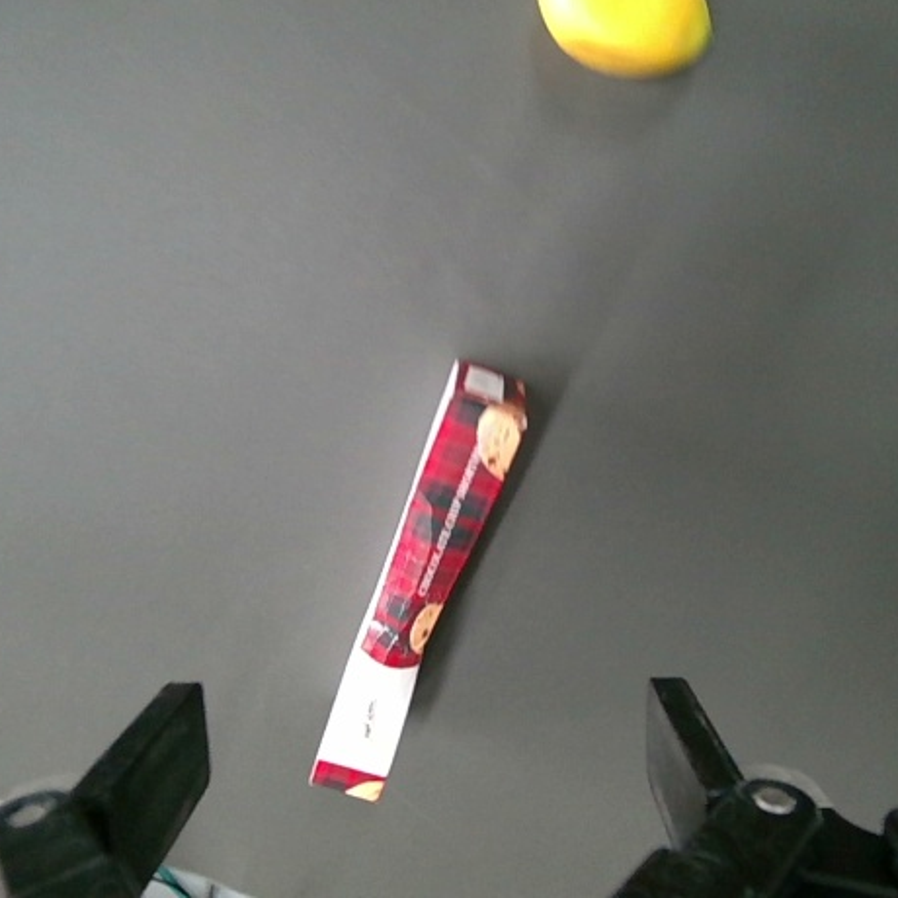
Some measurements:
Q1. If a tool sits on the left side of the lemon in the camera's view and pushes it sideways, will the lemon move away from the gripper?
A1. yes

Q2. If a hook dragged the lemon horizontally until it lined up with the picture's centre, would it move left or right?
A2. left

